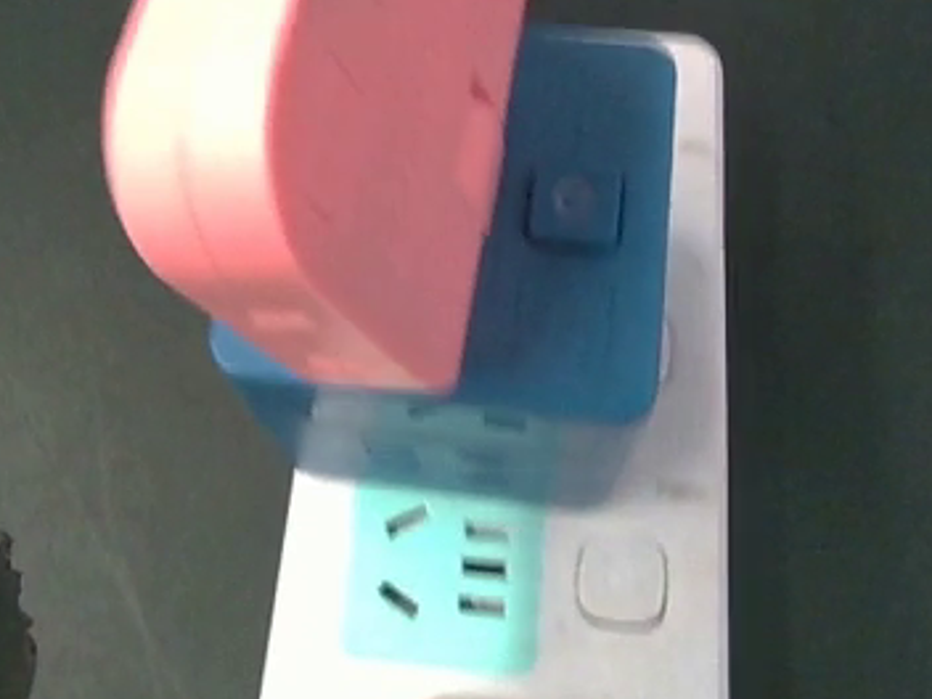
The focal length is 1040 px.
If a depth map placed the pink block near [311, 75] at the distance where the bare teal outlet really is, would the mapped distance for the pink block near [311, 75] be too high or too low? Answer: Too high
For an observer way out past the bare teal outlet and the pink block near [311, 75], facing the camera, which would be the foreground object, the bare teal outlet or the pink block near [311, 75]? Answer: The bare teal outlet
Sorting by position in the frame with the lowest in the image listed first, which of the pink block near [311, 75] or the bare teal outlet comes first? Answer: The bare teal outlet
With y growing downward, would a filter keeping objects whose y is smaller than the y of the pink block near [311, 75] keep the bare teal outlet? Answer: No
